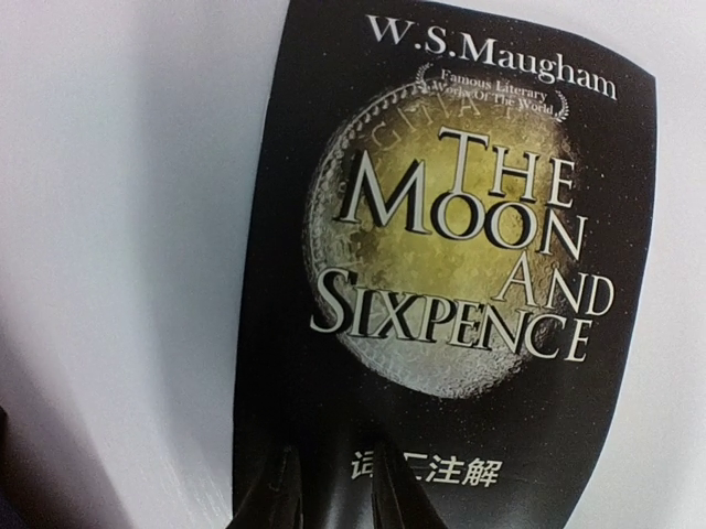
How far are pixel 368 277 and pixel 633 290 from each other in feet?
0.251

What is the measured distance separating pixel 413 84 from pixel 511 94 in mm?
26

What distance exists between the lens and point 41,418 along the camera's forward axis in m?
0.100

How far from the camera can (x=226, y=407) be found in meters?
0.093

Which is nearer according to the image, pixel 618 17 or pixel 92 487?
pixel 618 17

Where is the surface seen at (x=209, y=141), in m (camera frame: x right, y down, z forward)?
(-0.034, -0.031, 0.088)

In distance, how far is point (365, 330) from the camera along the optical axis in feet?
0.293

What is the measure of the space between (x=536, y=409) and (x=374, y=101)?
0.296 ft

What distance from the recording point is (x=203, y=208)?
0.090 meters

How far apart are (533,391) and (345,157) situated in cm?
7.7

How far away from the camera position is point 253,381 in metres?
0.092

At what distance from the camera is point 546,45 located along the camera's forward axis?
0.083 metres

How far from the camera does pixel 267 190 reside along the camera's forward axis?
3.48 inches

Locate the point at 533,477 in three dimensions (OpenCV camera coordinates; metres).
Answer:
(0.056, 0.063, 0.091)

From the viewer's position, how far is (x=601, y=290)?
8.7 centimetres
